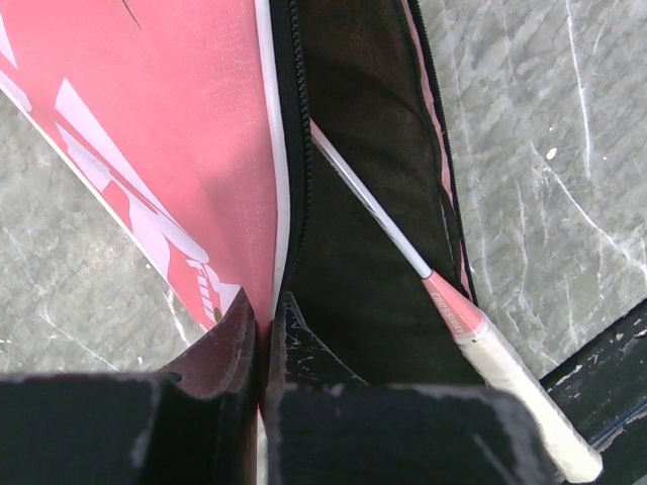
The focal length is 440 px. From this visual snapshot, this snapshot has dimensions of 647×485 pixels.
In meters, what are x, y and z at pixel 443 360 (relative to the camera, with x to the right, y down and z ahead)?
(0.080, 0.079, 0.299)

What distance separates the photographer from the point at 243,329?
0.335ft

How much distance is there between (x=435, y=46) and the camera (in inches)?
10.32

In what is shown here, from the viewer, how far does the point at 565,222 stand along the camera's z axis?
0.303 m

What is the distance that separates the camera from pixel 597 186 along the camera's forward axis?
302mm

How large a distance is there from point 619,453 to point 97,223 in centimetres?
41.1

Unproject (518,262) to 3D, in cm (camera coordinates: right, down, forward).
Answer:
(13.0, 1.3, 30.3)

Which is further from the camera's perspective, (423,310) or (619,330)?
(619,330)

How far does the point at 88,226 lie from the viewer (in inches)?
9.69

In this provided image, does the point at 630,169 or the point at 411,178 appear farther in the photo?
the point at 630,169

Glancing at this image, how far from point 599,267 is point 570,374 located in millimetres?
81

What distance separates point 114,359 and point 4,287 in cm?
7.8

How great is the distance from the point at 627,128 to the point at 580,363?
0.544 feet

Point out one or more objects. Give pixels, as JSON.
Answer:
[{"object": "pink bag", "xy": [166, 152]}]

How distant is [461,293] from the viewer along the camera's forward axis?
28.8 centimetres

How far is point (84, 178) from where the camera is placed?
0.227 meters

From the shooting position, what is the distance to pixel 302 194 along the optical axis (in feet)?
0.368
